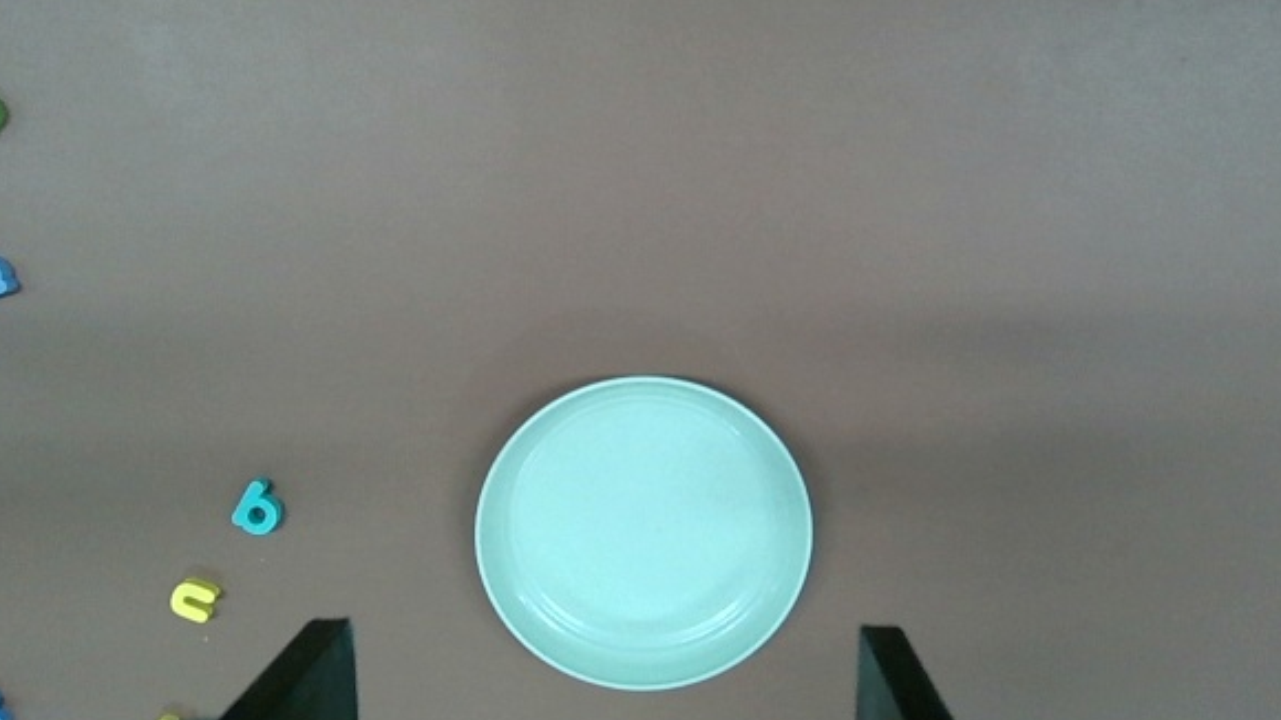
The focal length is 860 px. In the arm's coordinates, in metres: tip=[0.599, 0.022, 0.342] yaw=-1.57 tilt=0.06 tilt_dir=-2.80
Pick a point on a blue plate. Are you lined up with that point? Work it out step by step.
Blue plate: pixel (643, 537)
Where the gripper would land: (635, 336)
Offset right in the image ≈ 0.003 m
Offset up in the image ≈ -0.125 m
Image right, in the arm's axes = (cos(yaw), sin(yaw)) = (cos(-1.57), sin(-1.57)) = (0.001, -1.000)
Image up, in the arm's axes = (-sin(yaw), cos(yaw)) = (1.000, 0.001)
Move = offset right × image right + offset up × image up = 0.003 × (0.001, -1.000) + (-0.125) × (1.000, 0.001) = (-0.125, -0.003) m
New position = tip + move = (0.599, 0.022) + (-0.125, -0.003) = (0.474, 0.019) m
Distance to move = √((-0.125)² + (-0.003)²) = 0.125 m
Lined up (within 0.02 m)? 0.125 ≥ 0.02, so no
